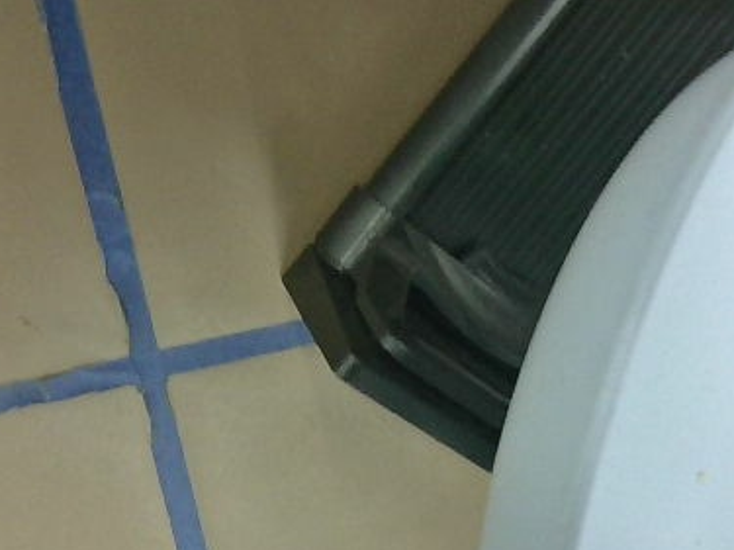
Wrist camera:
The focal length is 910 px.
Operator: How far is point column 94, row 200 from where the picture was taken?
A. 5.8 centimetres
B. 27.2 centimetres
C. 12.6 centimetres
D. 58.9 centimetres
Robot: B. 27.2 centimetres
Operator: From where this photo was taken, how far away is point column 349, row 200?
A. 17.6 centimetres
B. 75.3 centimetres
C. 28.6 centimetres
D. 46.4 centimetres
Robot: C. 28.6 centimetres
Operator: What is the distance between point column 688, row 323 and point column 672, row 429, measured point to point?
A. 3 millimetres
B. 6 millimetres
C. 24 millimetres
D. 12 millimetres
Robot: C. 24 millimetres
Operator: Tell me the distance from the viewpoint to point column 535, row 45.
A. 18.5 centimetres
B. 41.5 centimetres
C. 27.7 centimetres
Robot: C. 27.7 centimetres
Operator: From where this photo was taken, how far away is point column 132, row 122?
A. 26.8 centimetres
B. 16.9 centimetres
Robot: A. 26.8 centimetres
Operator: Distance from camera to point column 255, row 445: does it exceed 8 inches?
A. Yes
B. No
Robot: A. Yes
